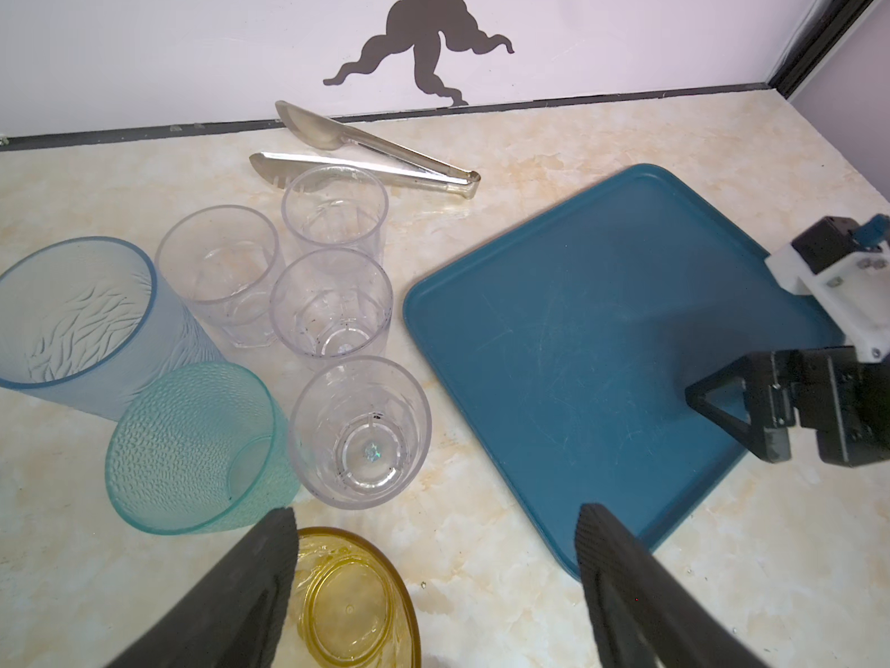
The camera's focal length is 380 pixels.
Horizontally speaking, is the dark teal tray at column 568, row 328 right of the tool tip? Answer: yes
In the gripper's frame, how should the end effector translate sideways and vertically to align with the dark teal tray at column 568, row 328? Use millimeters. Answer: It's 131 millimeters to the right and 84 millimeters down.
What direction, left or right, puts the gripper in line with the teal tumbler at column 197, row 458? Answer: Left.
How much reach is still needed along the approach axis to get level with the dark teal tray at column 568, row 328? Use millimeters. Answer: About 251 millimeters along the axis.
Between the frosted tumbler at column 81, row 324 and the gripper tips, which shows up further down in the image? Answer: In the image, the gripper tips appear further down.
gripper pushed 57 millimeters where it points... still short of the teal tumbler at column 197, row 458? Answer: yes
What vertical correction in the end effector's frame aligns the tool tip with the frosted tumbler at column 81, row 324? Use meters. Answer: It's 0.023 meters down.
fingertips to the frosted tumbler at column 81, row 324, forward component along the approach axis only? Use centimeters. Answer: 14.8 centimeters more.
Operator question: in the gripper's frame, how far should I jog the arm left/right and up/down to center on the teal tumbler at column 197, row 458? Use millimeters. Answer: In gripper coordinates, pointing the fingers straight at the teal tumbler at column 197, row 458 calls for a shift of 151 millimeters to the left and 100 millimeters down.
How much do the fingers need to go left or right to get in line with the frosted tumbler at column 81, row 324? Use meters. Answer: Estimate: 0.217 meters to the left.
